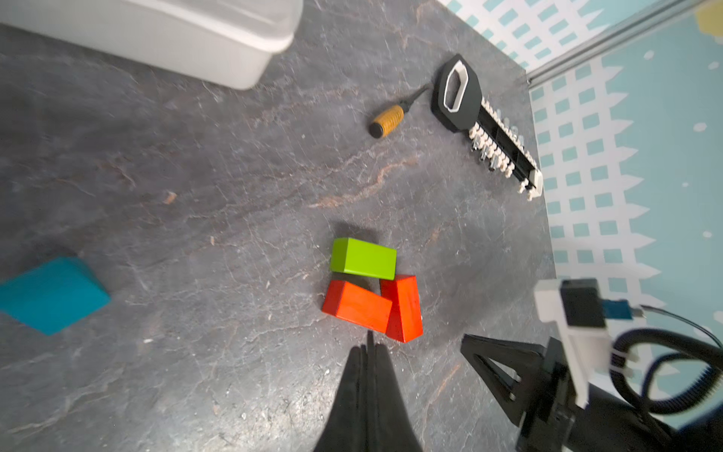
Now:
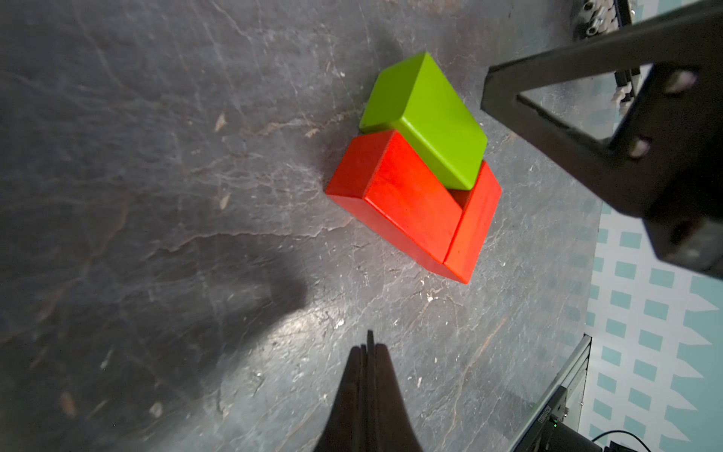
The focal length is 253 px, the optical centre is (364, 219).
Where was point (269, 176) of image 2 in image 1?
[287, 301]
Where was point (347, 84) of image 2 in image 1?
[320, 250]
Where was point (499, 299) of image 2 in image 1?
[449, 349]
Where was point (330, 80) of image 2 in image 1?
[312, 250]
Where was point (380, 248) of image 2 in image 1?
[347, 326]
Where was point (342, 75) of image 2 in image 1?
[318, 246]
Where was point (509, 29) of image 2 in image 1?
[417, 182]
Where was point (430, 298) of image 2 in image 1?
hidden
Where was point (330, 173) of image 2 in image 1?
[315, 293]
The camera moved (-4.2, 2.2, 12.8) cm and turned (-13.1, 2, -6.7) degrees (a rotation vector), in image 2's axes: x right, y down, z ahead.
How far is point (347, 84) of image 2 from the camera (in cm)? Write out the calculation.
In image 1: (320, 250)
Lens distortion: small, but non-square pixels can throw off triangulation
Depth ~ 11.1 cm
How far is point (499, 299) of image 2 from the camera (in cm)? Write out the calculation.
In image 1: (449, 349)
Lens distortion: small, but non-square pixels can throw off triangulation
Depth ~ 23.7 cm
